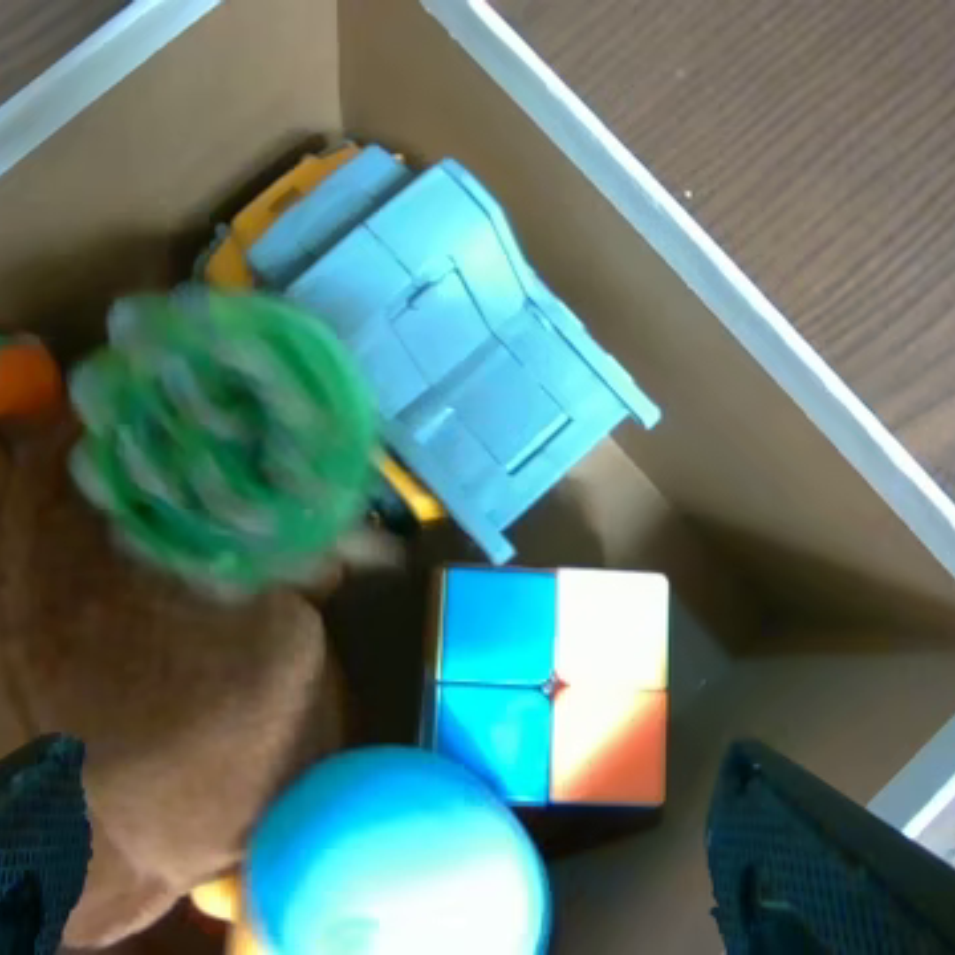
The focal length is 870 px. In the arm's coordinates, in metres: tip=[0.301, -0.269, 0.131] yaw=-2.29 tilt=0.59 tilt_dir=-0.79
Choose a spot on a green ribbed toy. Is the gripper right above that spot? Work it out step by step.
Green ribbed toy: pixel (224, 454)
Going straight down, the gripper lands at: (358, 694)
Gap right in the picture ≈ -0.024 m
Gap up in the picture ≈ 0.044 m
Picture right, in the arm's axes = (cos(yaw), sin(yaw)) = (cos(-2.29), sin(-2.29)) = (-0.659, -0.752)
Picture up, in the arm's axes = (-sin(yaw), cos(yaw)) = (0.752, -0.659)
Move = gap right × picture right + gap up × picture up = -0.024 × (-0.659, -0.752) + 0.044 × (0.752, -0.659) = (0.049, -0.011) m
Target = tip + move = (0.301, -0.269) + (0.049, -0.011) = (0.350, -0.280) m
Length of the move = √(0.049² + (-0.011)²) = 0.050 m
Lined up (within 0.02 m)? 0.050 ≥ 0.02, so no
